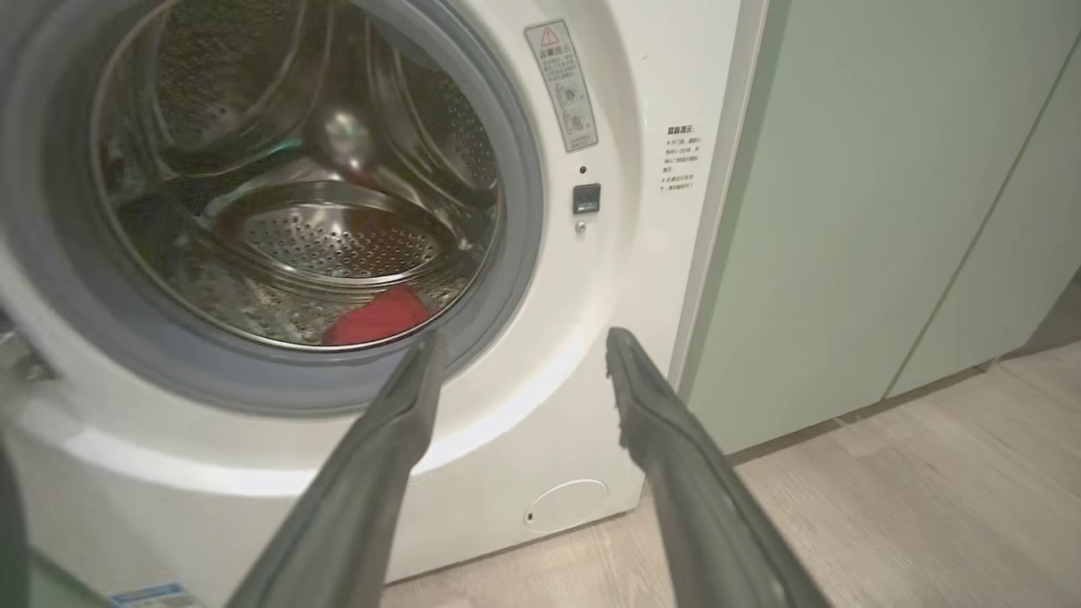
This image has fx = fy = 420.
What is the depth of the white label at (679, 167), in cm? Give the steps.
True span: about 4.9 cm
Edges: (677, 124), (681, 191)
Span in the image = sqrt((681 - 677)^2 + (191 - 124)^2) = 67 px
Depth = focal length * true span / span in the image = 420 * 4.9 / 67 = 30.7 cm
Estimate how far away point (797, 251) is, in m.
0.406
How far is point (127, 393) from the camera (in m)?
0.295
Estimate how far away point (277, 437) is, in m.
0.358
